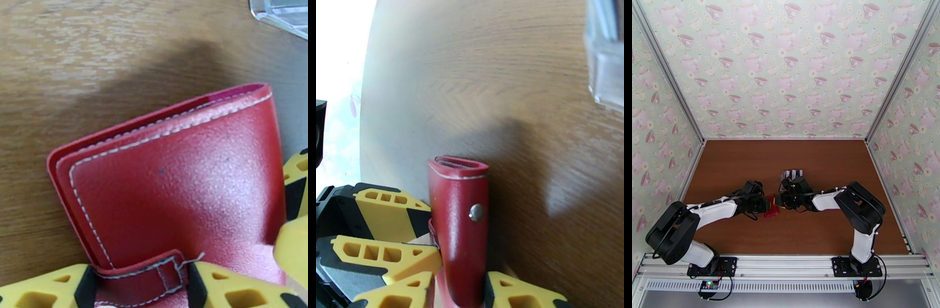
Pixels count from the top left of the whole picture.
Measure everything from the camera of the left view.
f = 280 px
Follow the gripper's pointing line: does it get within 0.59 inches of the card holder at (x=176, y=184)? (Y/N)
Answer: N
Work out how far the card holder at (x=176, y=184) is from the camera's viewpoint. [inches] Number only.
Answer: 3
